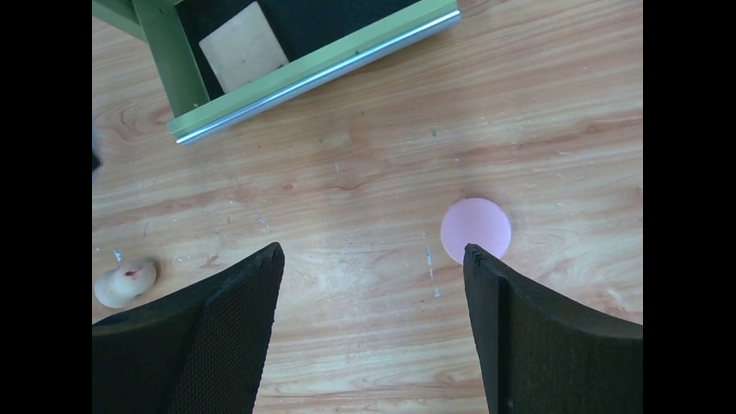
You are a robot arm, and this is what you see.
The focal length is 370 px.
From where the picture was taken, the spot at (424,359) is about 0.31m away.
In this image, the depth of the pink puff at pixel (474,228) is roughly 0.28m.
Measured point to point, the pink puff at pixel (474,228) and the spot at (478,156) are 0.06m apart.
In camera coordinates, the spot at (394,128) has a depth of 0.32m.
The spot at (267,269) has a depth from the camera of 0.13m.
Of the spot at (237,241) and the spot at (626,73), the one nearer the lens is the spot at (626,73).
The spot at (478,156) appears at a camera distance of 0.30m.
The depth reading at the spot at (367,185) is 0.33m.
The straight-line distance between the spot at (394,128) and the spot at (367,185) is 0.06m.
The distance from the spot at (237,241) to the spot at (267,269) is 0.25m.
